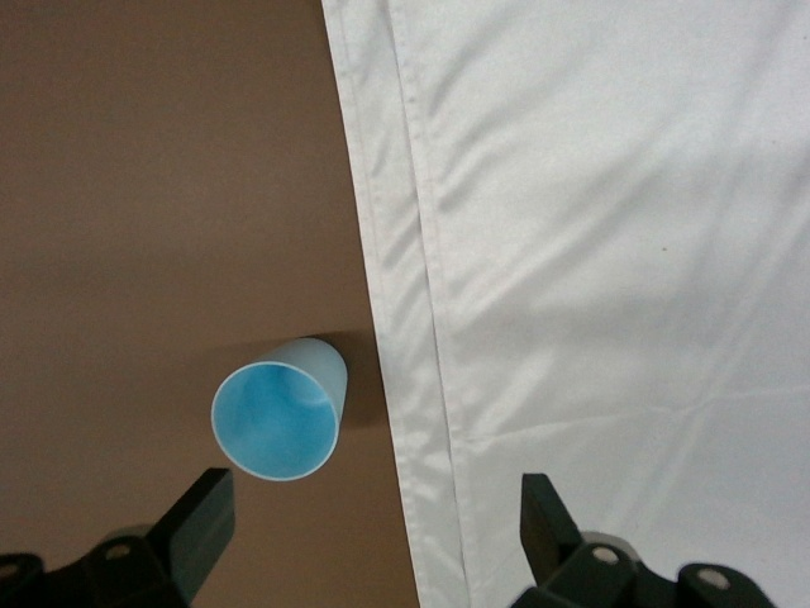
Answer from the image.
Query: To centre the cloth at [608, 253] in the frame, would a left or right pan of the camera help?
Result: right
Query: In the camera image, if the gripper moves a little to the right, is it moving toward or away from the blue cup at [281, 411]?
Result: away from
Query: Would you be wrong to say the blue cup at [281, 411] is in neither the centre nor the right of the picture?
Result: no
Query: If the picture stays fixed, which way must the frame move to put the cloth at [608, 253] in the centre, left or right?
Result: right
